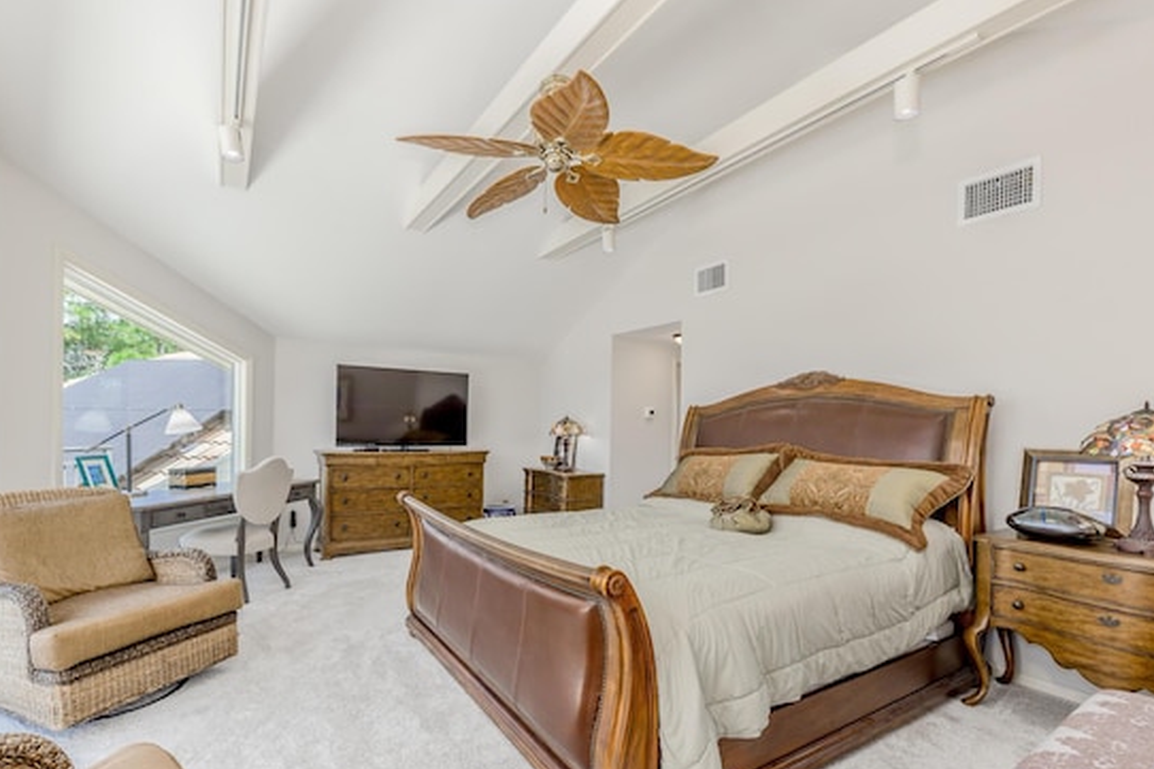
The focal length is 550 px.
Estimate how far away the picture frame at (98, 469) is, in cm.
370.2
